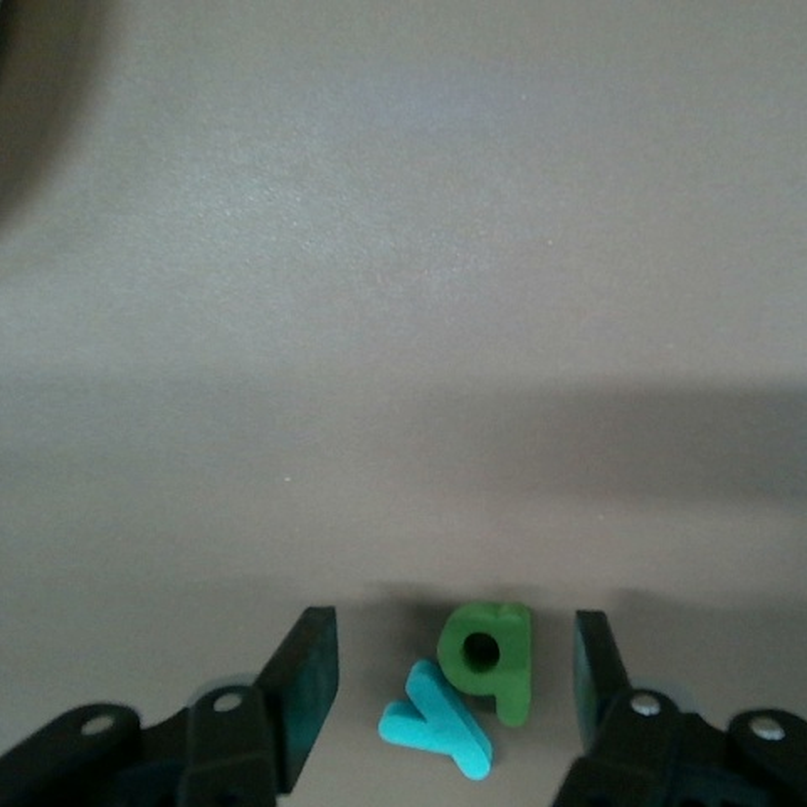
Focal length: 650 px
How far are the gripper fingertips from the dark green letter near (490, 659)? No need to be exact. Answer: Distance is 0.02 metres.
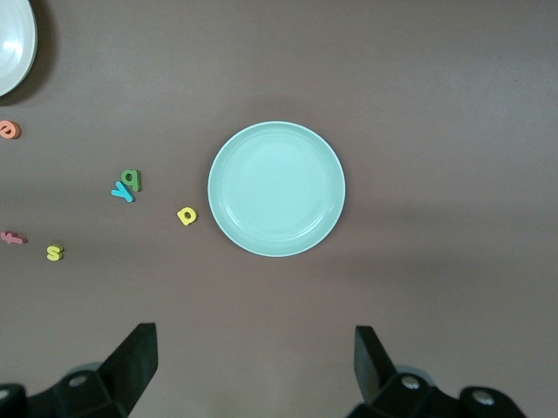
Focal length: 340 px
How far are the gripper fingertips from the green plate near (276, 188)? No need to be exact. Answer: Distance is 0.36 metres.
